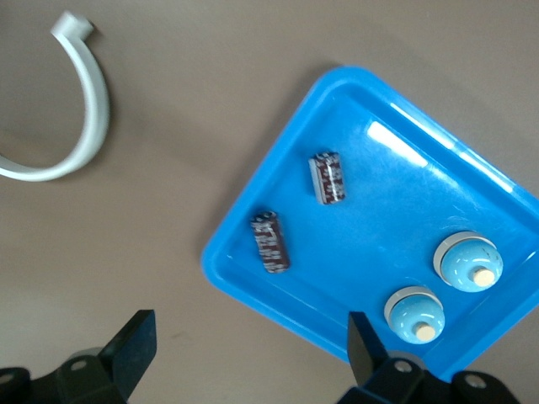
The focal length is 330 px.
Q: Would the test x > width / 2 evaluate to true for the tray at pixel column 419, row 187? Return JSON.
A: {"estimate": "yes"}
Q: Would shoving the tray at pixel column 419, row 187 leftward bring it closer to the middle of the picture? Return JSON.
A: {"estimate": "yes"}
